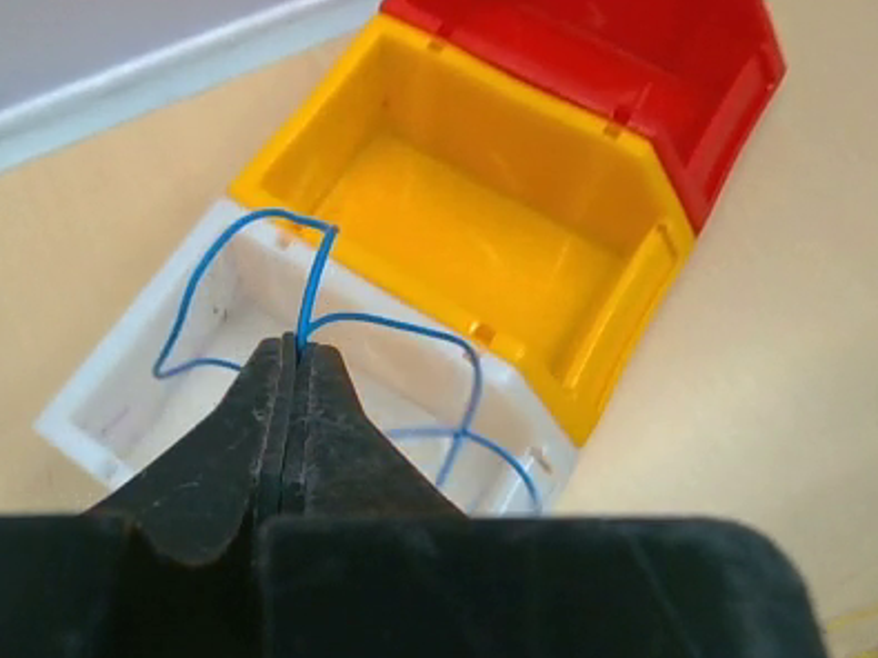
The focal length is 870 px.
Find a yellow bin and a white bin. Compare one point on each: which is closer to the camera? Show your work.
Yellow bin: pixel (510, 212), depth ≈ 44.6 cm
White bin: pixel (114, 419), depth ≈ 35.6 cm
Depths: 35.6 < 44.6
Answer: white bin
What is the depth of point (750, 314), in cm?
42.4
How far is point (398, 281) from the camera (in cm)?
34.6
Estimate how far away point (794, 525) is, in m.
0.380
